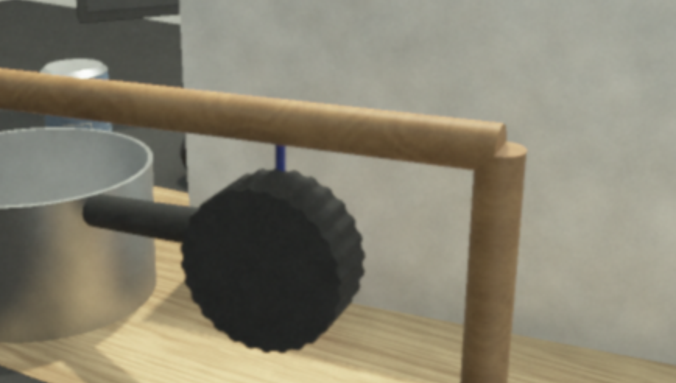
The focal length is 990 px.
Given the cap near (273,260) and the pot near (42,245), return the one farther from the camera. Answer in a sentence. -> The pot is deeper.
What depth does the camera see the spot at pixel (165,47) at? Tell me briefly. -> Depth: 1.468 meters.
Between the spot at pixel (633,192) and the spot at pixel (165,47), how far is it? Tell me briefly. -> 1.001 meters
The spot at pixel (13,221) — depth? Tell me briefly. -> 0.591 meters from the camera.
